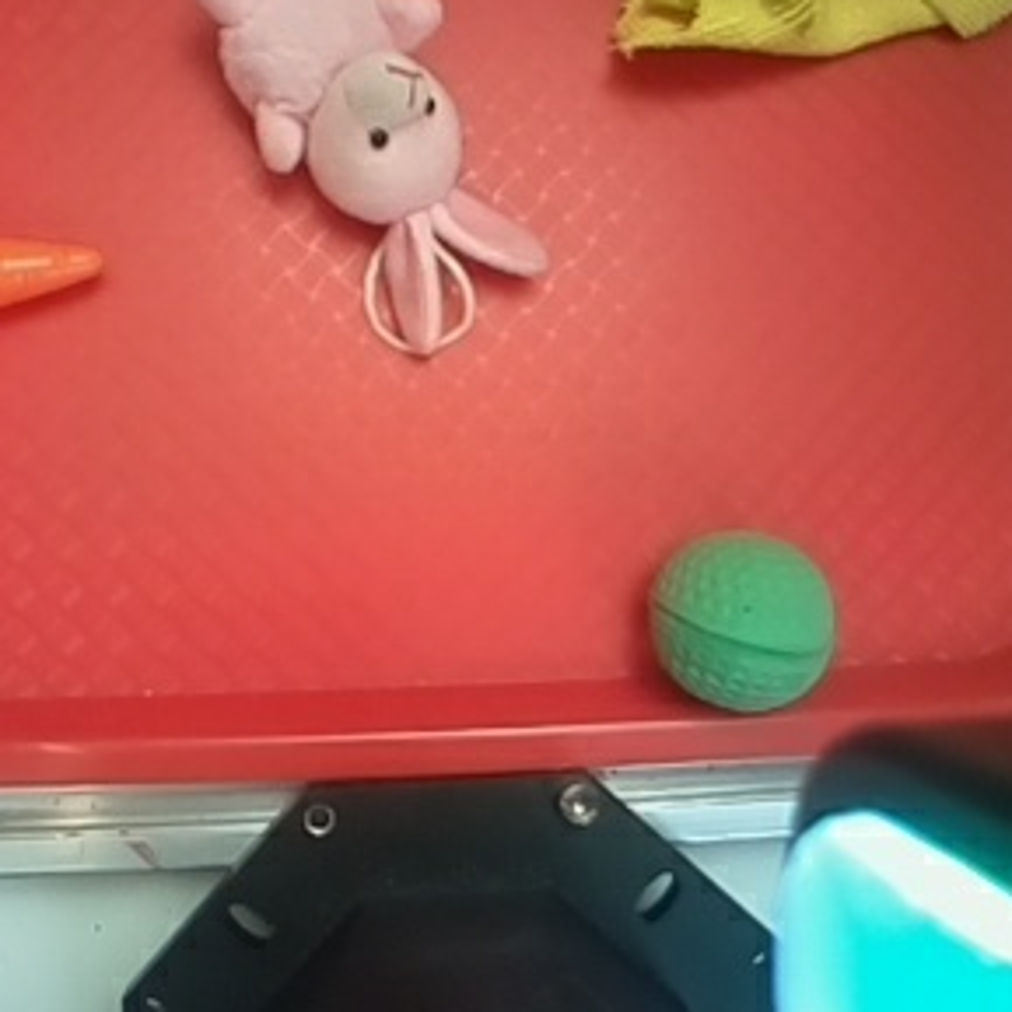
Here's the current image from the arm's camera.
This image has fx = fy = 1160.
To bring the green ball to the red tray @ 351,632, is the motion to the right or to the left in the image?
left
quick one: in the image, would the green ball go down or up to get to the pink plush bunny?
up
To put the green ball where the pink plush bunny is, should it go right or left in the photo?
left
